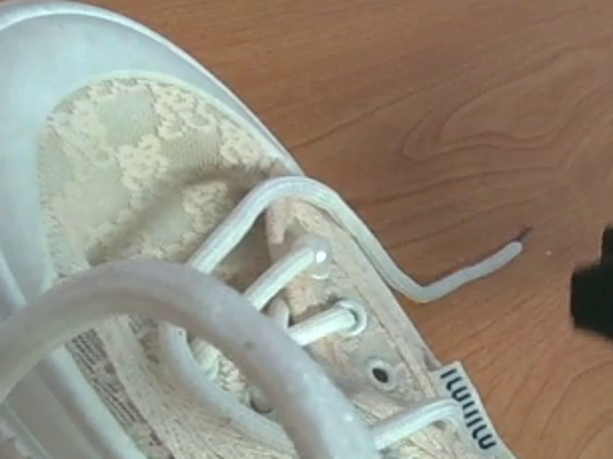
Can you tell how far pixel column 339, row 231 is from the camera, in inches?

7.8 inches

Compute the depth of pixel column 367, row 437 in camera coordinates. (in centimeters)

7.0 centimeters

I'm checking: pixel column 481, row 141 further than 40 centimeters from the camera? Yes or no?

no

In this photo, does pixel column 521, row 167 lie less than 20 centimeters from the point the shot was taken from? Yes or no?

no

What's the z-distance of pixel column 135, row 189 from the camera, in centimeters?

18.1 centimeters

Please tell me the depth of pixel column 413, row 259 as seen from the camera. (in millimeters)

279 millimeters

